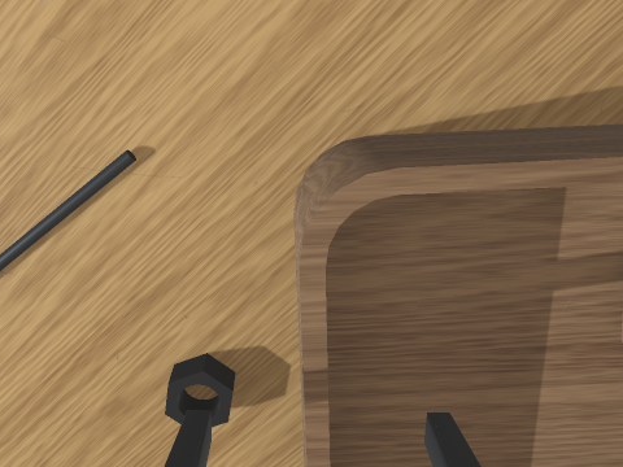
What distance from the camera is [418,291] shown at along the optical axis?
0.715 ft

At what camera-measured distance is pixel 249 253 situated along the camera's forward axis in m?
0.212

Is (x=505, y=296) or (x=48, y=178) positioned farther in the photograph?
(x=505, y=296)

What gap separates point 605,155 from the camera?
155mm

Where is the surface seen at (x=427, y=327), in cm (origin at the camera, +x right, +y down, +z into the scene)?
(4.7, 3.8, 22.4)

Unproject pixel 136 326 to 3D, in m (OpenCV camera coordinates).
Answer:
(-0.071, 0.038, 0.219)

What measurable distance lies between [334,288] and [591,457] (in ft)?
0.474

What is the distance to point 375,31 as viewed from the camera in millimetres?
188

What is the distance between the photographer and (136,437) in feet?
0.777

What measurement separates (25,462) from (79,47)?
180 millimetres

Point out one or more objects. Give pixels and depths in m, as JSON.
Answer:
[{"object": "nut", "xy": [200, 374], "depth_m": 0.213}, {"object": "bin", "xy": [504, 296], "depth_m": 0.221}]

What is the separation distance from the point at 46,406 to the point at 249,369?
8.9 cm

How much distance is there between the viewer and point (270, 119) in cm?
19.5

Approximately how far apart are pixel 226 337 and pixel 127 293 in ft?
0.142

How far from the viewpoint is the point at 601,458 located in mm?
251

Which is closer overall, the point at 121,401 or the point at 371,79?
the point at 371,79

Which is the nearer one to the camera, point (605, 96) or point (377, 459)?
point (605, 96)

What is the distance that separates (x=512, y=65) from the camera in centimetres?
19.4
